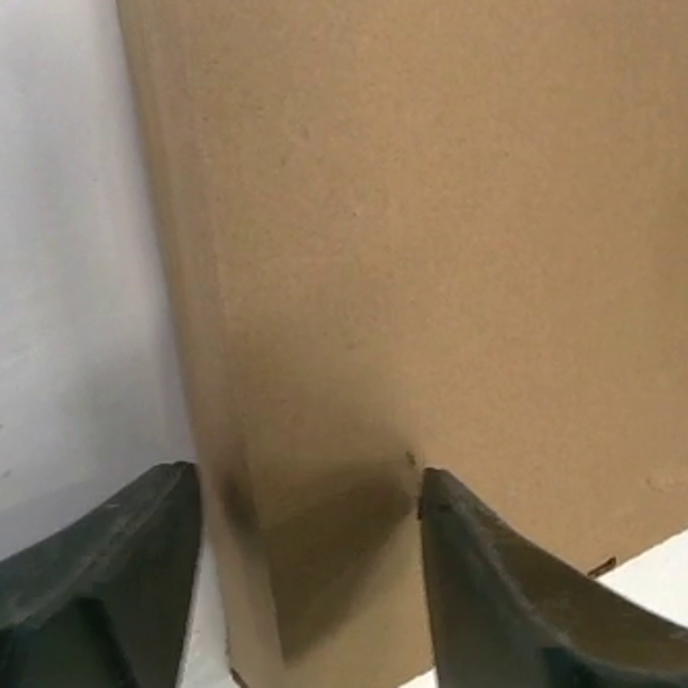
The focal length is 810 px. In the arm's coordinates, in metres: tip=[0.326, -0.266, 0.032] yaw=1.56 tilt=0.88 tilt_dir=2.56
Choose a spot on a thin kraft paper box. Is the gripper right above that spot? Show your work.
Thin kraft paper box: at (439, 114)
Where the gripper would land: (300, 472)
Offset right in the image ≈ 0.023 m
Offset up in the image ≈ 0.065 m
Image right, in the arm's axes = (cos(yaw), sin(yaw)) = (cos(1.56), sin(1.56)) = (0.011, 1.000)
Image up, in the arm's axes = (-sin(yaw), cos(yaw)) = (-1.000, 0.011)
Move = offset right × image right + offset up × image up = 0.023 × (0.011, 1.000) + 0.065 × (-1.000, 0.011) = (-0.065, 0.024) m
New position = tip + move = (0.326, -0.266) + (-0.065, 0.024) = (0.261, -0.242) m
Distance to move = √((-0.065)² + 0.024²) = 0.069 m
Lined up (within 0.02 m)? 0.069 ≥ 0.02, so no
